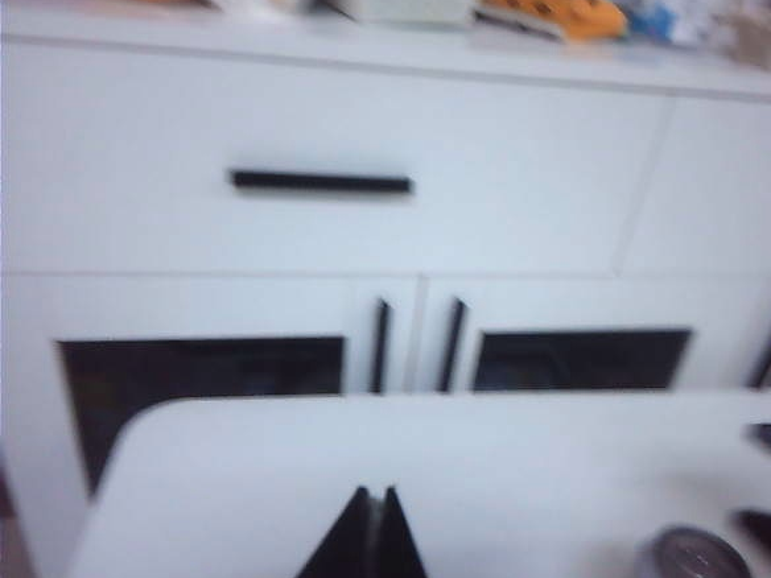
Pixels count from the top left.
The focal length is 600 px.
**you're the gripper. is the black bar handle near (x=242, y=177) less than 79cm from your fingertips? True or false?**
true

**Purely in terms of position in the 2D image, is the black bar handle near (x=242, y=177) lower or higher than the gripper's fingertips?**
higher

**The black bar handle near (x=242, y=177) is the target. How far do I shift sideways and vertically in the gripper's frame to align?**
left: 14.8cm and down: 9.0cm

